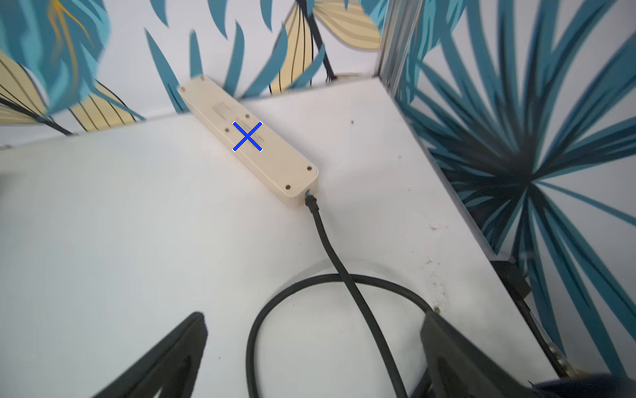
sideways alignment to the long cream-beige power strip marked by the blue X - left by 0.083 meters
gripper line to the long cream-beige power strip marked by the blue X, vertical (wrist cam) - up by 0.025 meters
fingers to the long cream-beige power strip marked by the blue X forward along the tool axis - 0.214 meters
